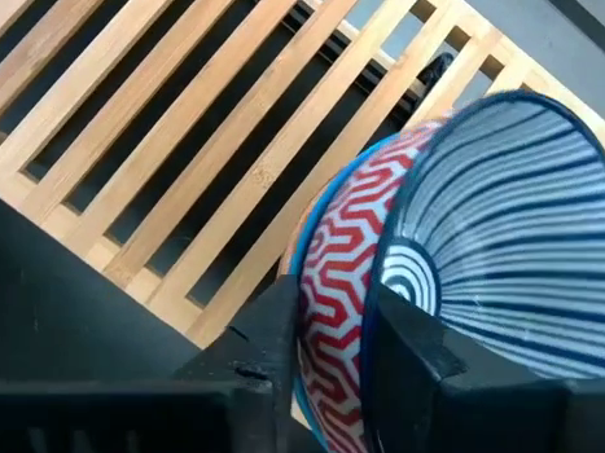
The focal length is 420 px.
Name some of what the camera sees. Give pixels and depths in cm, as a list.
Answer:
- bowl (517,241): 14.9 cm

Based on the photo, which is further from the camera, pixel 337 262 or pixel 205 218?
pixel 205 218

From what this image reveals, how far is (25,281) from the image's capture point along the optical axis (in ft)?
1.194

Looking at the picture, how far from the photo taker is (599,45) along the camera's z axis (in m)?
1.430

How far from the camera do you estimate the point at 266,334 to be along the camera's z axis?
0.238ft

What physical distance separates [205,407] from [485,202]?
0.134 meters

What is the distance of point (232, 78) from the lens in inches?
9.29

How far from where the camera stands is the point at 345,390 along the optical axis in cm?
8.7

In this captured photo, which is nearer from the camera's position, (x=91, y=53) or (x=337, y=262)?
(x=337, y=262)

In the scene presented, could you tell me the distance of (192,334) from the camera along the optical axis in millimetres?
220

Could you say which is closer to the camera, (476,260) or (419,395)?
(419,395)

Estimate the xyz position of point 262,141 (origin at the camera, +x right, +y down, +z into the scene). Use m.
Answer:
(-0.024, -0.050, 0.246)

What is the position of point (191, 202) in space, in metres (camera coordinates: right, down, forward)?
(-0.059, -0.013, 0.223)

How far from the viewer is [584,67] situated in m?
1.419

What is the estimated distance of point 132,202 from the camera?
0.230m

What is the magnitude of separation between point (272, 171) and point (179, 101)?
6.2cm

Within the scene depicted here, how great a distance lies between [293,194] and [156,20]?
0.125 m

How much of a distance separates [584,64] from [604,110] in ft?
0.559
